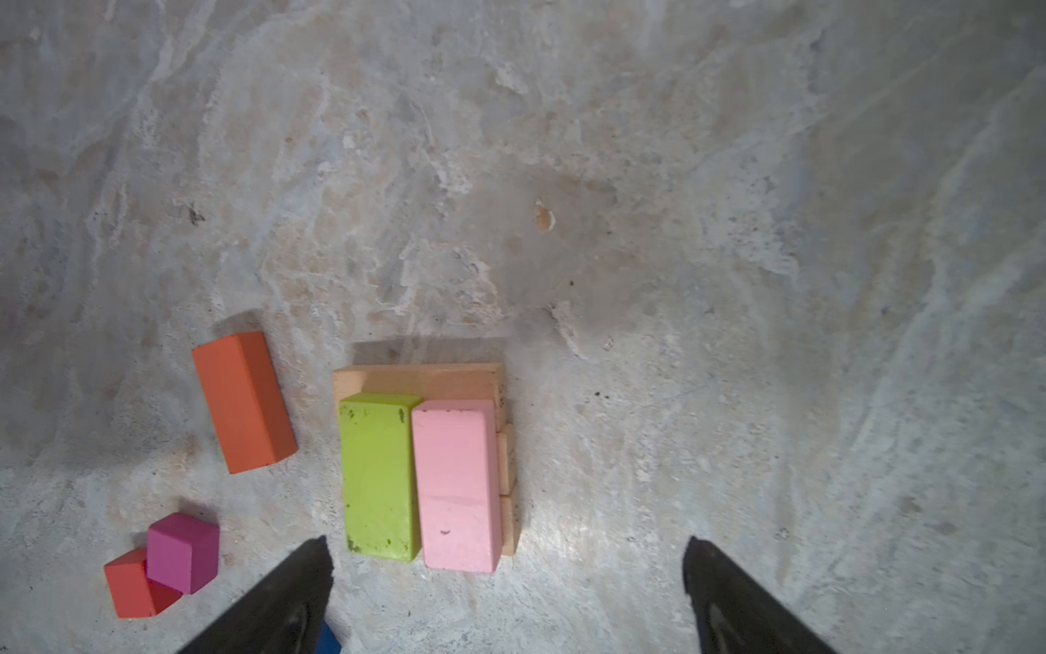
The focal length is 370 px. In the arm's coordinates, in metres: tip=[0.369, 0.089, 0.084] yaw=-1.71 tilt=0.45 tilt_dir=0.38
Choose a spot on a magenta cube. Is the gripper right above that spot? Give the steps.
Magenta cube: pixel (183, 539)
Where the gripper would land: (537, 462)
Gap right in the picture ≈ -0.185 m
Gap up in the picture ≈ -0.047 m
Picture right, in the arm's axes = (cos(yaw), sin(yaw)) = (cos(-1.71), sin(-1.71)) = (-0.139, -0.990)
Picture up, in the arm's axes = (-sin(yaw), cos(yaw)) = (0.990, -0.139)
Move = gap right × picture right + gap up × picture up = -0.185 × (-0.139, -0.990) + (-0.047) × (0.990, -0.139) = (-0.021, 0.190) m
Goal = tip + move = (0.369, 0.089) + (-0.021, 0.190) = (0.348, 0.279) m
Length of the move = √((-0.021)² + 0.190²) = 0.191 m
Lined up (within 0.02 m)? 0.191 ≥ 0.02, so no
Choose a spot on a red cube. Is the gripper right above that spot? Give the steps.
Red cube: pixel (143, 598)
Where the gripper would land: (537, 462)
Gap right in the picture ≈ -0.218 m
Gap up in the picture ≈ -0.084 m
Picture right, in the arm's axes = (cos(yaw), sin(yaw)) = (cos(-1.71), sin(-1.71)) = (-0.139, -0.990)
Picture up, in the arm's axes = (-sin(yaw), cos(yaw)) = (0.990, -0.139)
Move = gap right × picture right + gap up × picture up = -0.218 × (-0.139, -0.990) + (-0.084) × (0.990, -0.139) = (-0.053, 0.227) m
Goal = tip + move = (0.369, 0.089) + (-0.053, 0.227) = (0.316, 0.316) m
Length of the move = √((-0.053)² + 0.227²) = 0.233 m
Lined up (within 0.02 m)? 0.233 ≥ 0.02, so no
